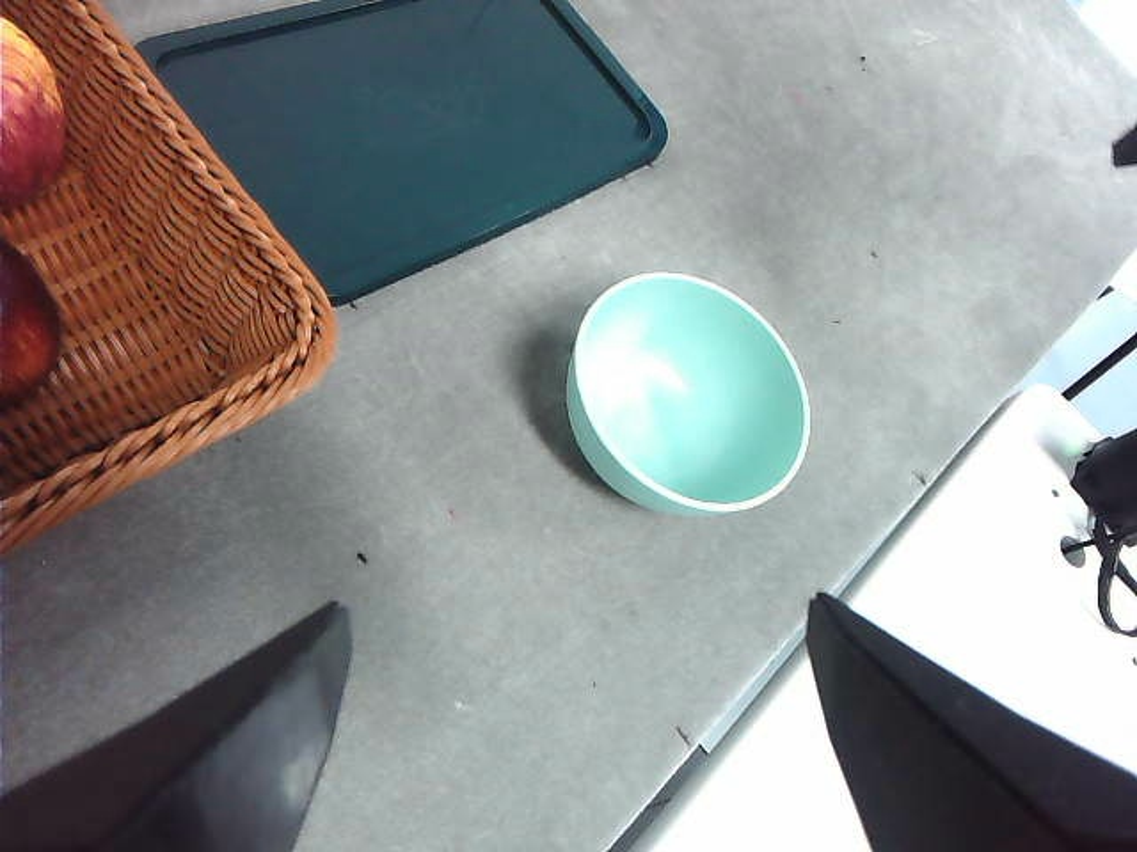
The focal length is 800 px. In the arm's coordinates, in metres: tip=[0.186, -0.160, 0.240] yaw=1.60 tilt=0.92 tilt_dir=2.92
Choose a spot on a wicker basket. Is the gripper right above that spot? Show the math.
Wicker basket: pixel (199, 323)
Where the gripper would land: (401, 785)
Error right in the image ≈ -0.105 m
Error up in the image ≈ 0.170 m
Image right, in the arm's axes = (cos(yaw), sin(yaw)) = (cos(1.60), sin(1.60)) = (-0.029, 1.000)
Image up, in the arm's axes = (-sin(yaw), cos(yaw)) = (-1.000, -0.029)
Move = error right * image right + error up * image up = -0.105 * (-0.029, 1.000) + 0.170 * (-1.000, -0.029) = (-0.167, -0.110) m
Target = tip + move = (0.186, -0.160) + (-0.167, -0.110) = (0.019, -0.270) m
Distance to move = sqrt((-0.167)^2 + (-0.110)^2) = 0.200 m
Lined up (within 0.02 m)? 0.200 >= 0.02, so no
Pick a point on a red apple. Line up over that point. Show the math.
Red apple: pixel (29, 93)
Where the gripper would land: (401, 785)
Error right in the image ≈ -0.168 m
Error up in the image ≈ 0.214 m
Image right, in the arm's axes = (cos(yaw), sin(yaw)) = (cos(1.60), sin(1.60)) = (-0.029, 1.000)
Image up, in the arm's axes = (-sin(yaw), cos(yaw)) = (-1.000, -0.029)
Move = error right * image right + error up * image up = -0.168 * (-0.029, 1.000) + 0.214 * (-1.000, -0.029) = (-0.209, -0.174) m
Target = tip + move = (0.186, -0.160) + (-0.209, -0.174) = (-0.023, -0.334) m
Distance to move = sqrt((-0.209)^2 + (-0.174)^2) = 0.272 m
Lined up before the move (within 0.02 m)? 0.272 >= 0.02, so no
